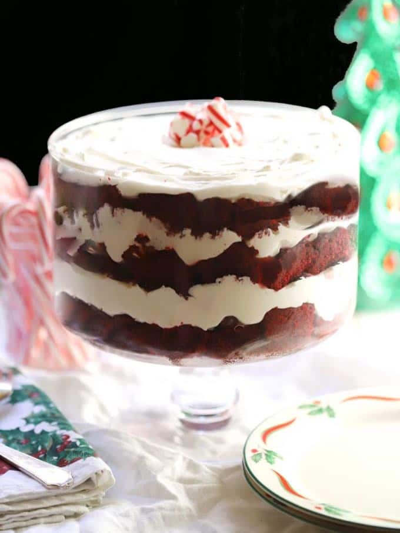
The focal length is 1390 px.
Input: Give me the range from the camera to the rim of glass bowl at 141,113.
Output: approx. 97.9cm
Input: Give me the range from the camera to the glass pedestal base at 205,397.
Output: approx. 96.5cm
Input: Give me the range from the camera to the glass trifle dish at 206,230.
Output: approx. 82.6cm
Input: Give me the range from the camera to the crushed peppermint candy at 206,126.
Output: approx. 89.4cm
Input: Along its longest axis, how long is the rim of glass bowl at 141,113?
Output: approx. 20.0cm
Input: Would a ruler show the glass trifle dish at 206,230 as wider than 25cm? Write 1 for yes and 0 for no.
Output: 0
